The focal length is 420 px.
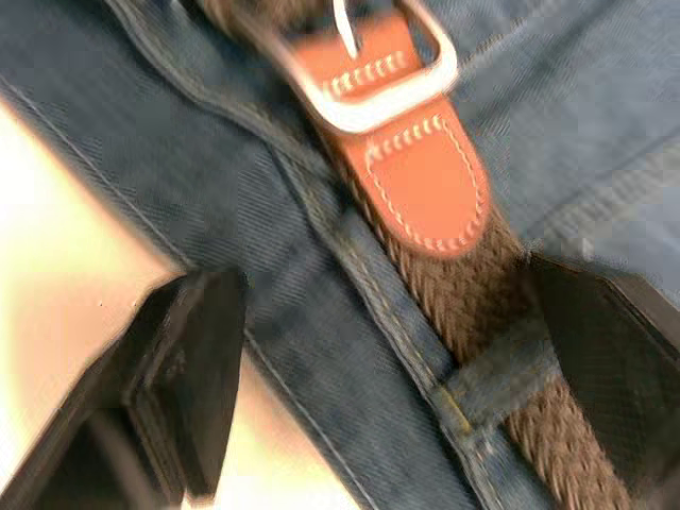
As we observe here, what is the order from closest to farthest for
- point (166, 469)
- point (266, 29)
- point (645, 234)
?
point (166, 469) → point (266, 29) → point (645, 234)

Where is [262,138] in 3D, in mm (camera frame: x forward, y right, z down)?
(98, -18, -26)

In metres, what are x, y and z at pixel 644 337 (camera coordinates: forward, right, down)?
(0.062, 0.045, 0.013)

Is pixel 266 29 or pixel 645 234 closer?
pixel 266 29

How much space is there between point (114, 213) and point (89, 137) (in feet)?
0.058

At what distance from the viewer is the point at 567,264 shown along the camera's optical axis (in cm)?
8.3

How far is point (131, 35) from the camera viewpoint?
0.305 ft

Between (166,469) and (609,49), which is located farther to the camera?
(609,49)

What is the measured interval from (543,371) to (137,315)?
0.086 m

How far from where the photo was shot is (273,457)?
0.318 feet

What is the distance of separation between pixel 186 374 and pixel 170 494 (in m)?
0.018

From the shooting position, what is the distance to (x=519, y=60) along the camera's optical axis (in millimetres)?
114

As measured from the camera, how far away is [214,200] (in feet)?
0.317

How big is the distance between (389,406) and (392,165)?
2.18 inches

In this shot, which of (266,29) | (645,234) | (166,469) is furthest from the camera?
(645,234)

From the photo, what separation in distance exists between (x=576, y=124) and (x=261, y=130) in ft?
0.282

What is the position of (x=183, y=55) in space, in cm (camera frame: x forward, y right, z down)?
(9.6, -3.6, -4.5)

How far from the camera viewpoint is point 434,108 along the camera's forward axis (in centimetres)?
9.8

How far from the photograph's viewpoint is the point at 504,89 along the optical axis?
0.112 metres

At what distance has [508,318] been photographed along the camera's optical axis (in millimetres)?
99

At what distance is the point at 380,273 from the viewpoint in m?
0.097

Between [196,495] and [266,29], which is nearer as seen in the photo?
[196,495]

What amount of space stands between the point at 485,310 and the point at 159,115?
0.089 metres
